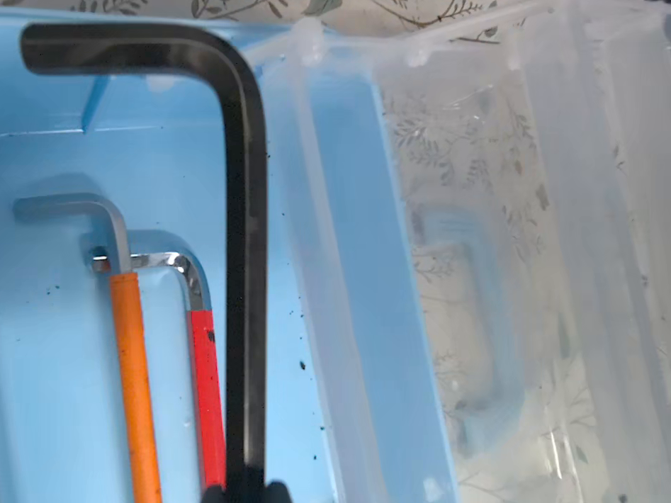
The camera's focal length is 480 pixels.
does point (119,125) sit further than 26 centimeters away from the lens no
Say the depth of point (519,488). Roughly 32.6 centimeters.
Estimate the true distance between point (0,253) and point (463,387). It's about 25.8 centimeters.
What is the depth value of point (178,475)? I'd say 19.4 centimeters.
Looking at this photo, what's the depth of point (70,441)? About 17.0 centimeters.
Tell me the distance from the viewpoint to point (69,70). Maybe 8.3 centimeters.
